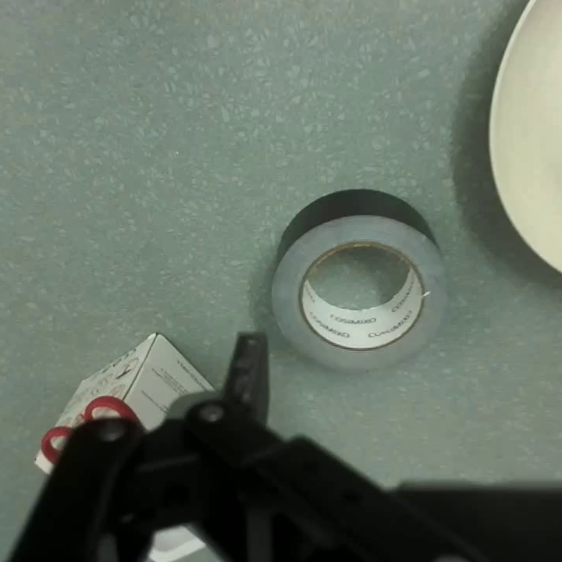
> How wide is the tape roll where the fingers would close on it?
11.1 centimeters
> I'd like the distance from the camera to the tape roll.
40.4 centimeters
